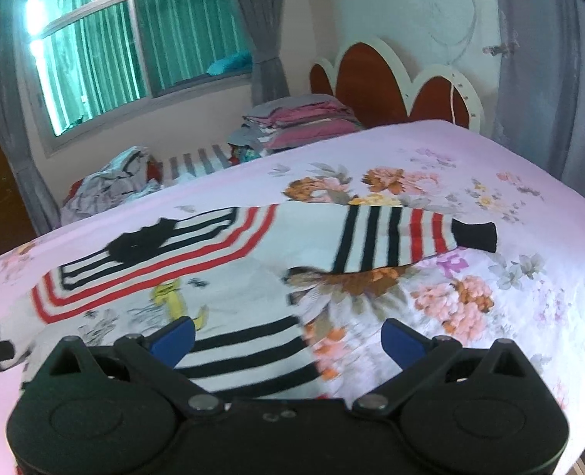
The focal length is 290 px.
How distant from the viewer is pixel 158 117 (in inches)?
67.23

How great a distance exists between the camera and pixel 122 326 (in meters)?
0.317

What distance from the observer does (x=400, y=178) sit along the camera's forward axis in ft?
1.843

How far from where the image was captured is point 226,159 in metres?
1.647

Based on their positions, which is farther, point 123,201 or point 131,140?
point 131,140

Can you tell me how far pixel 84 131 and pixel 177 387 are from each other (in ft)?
7.196

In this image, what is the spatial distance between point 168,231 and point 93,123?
1.731m

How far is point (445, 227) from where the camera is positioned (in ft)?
1.312

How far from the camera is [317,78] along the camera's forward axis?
1816 millimetres

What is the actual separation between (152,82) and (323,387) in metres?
2.118

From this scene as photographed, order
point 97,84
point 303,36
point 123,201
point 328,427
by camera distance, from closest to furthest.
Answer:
point 328,427, point 123,201, point 97,84, point 303,36

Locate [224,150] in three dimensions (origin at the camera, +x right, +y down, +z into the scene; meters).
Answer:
(-0.450, -0.578, 1.800)

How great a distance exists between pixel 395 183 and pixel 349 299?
0.314m

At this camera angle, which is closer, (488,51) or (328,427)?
(328,427)

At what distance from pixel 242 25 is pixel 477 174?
71.48 inches

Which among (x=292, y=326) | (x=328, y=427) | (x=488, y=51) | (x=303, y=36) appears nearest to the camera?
(x=328, y=427)

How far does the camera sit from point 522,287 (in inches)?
11.70

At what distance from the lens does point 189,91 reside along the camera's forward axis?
1732 millimetres

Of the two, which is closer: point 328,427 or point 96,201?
point 328,427

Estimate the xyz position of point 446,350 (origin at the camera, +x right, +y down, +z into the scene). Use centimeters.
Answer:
(4.9, 3.5, 7.5)

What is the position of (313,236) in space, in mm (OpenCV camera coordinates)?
(32, -2, 436)

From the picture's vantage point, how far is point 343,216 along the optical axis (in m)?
0.473

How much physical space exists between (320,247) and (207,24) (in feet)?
6.708
